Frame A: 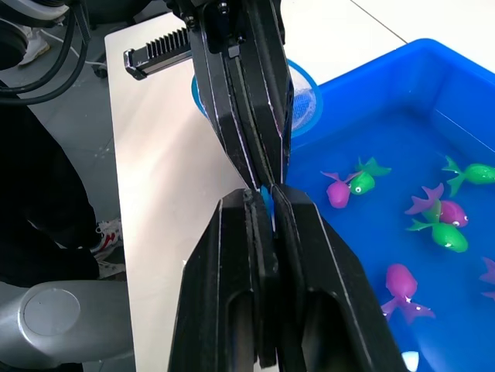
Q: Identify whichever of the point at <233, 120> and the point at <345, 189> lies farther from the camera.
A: the point at <345, 189>
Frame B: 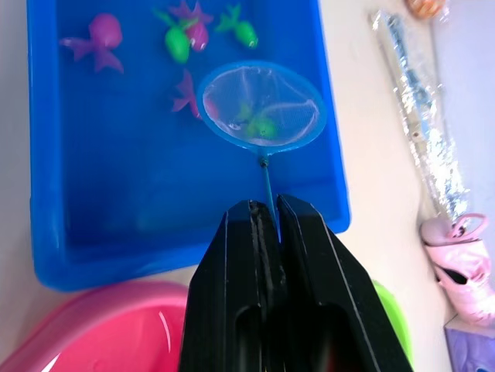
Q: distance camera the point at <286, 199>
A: 8.6 cm
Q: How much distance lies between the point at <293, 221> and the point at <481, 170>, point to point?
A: 56.8 cm
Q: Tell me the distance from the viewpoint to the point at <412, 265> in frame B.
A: 41.5 cm
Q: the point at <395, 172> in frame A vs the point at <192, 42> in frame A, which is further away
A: the point at <395, 172> in frame A
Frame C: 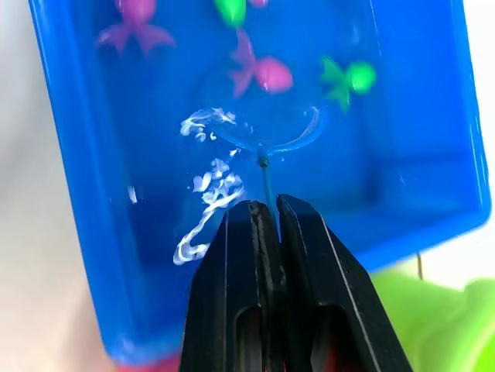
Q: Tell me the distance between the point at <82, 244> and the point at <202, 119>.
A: 8.8 cm
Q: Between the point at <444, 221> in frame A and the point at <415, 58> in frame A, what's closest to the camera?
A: the point at <444, 221> in frame A
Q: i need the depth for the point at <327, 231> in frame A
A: 6.8 cm
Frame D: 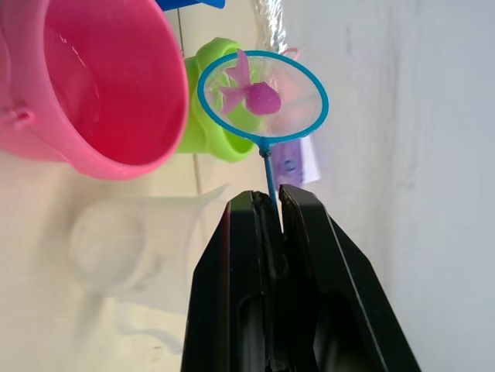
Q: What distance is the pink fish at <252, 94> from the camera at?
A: 17.9 cm
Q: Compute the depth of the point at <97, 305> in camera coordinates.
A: 24.3 cm
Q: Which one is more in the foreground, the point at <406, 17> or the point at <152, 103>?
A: the point at <152, 103>
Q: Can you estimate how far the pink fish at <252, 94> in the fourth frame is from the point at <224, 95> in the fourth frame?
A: 1.7 cm
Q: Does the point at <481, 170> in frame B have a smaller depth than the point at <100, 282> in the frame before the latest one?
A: no
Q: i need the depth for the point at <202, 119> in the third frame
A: 15.6 cm
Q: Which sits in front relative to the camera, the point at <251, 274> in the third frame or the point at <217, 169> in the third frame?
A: the point at <251, 274> in the third frame
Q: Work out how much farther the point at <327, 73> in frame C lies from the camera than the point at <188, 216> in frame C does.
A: 3.7 cm
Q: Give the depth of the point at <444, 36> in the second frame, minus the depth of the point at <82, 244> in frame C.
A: 44.2 cm
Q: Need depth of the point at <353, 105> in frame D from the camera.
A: 64.8 cm
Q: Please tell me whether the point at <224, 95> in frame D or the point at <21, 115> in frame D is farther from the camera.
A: the point at <224, 95> in frame D
